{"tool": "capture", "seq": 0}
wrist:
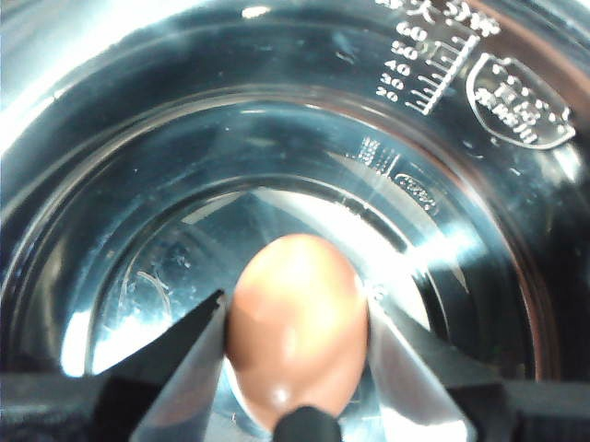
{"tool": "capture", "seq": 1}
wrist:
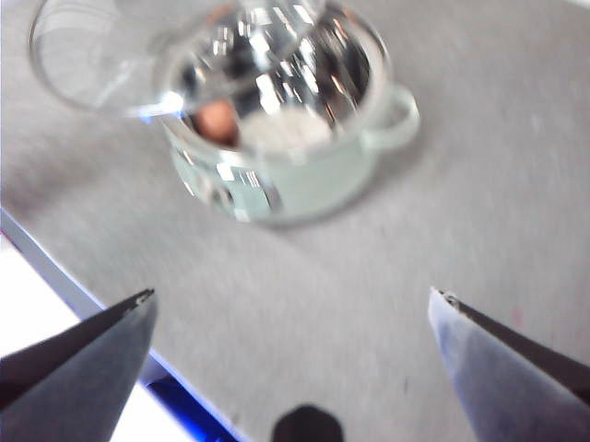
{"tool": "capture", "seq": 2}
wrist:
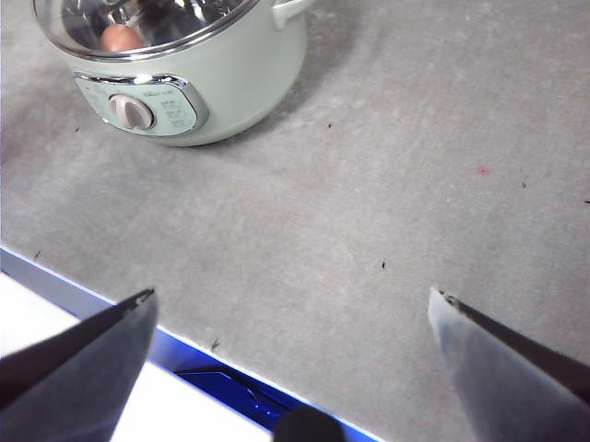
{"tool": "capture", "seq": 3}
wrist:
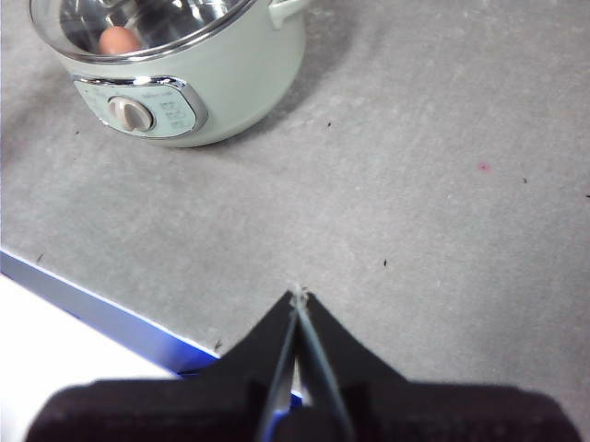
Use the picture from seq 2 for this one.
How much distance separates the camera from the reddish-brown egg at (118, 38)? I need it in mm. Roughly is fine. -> Approximately 414 mm.
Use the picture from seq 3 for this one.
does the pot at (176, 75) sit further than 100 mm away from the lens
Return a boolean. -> true
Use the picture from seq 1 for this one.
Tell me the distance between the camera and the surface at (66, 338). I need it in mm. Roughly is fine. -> 92 mm, roughly.
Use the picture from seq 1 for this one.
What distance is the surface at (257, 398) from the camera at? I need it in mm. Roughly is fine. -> The surface at (257, 398) sits about 390 mm away.
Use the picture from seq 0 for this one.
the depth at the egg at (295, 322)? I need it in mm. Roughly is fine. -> Roughly 113 mm from the viewpoint.
